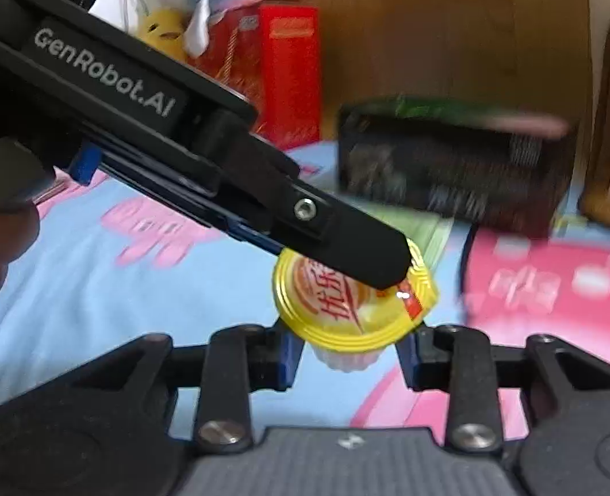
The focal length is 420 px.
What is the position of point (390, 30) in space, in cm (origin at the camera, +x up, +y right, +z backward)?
(27.7, 10.7, -49.0)

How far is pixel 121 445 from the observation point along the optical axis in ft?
0.18

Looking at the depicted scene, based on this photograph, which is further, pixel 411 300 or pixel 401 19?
pixel 401 19

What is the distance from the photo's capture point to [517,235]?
0.30m

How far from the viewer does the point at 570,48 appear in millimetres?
363

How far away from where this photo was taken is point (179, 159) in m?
0.08

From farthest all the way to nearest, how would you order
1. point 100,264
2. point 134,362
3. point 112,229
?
point 112,229 → point 100,264 → point 134,362

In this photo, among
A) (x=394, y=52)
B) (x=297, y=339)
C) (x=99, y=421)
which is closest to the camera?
(x=99, y=421)

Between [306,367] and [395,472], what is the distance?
0.512 feet

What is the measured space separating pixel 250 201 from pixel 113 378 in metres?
0.05

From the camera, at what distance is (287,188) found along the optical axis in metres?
0.09

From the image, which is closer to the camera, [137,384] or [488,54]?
[137,384]

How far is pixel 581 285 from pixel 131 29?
3.199 ft

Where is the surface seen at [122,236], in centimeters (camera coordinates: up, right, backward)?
(0.7, -16.0, -34.9)

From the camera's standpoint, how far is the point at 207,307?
0.833ft

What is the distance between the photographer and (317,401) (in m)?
0.18

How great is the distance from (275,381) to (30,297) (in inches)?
10.53

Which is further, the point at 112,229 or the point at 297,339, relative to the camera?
the point at 112,229

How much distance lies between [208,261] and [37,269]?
155 millimetres

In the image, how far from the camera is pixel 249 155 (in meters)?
0.08

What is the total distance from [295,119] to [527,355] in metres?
0.51

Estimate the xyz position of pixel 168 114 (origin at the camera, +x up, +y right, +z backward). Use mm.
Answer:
(25, -27, -77)

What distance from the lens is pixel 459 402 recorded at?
65 mm
